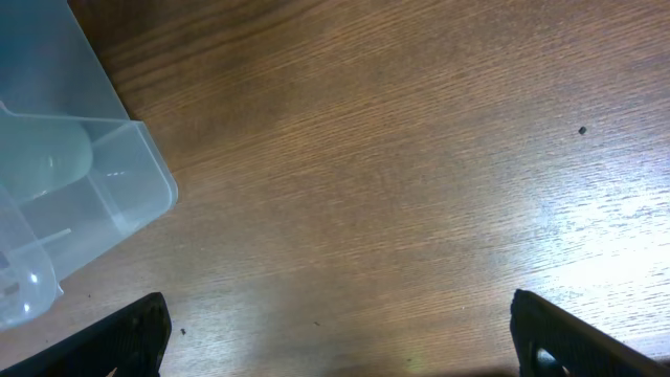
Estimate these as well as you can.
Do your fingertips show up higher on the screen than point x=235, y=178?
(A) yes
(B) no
B
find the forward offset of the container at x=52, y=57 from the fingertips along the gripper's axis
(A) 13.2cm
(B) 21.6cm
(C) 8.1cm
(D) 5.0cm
B
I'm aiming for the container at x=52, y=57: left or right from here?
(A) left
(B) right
A
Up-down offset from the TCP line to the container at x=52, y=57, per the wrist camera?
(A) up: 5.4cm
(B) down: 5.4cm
A
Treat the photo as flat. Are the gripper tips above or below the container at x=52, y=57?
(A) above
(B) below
B
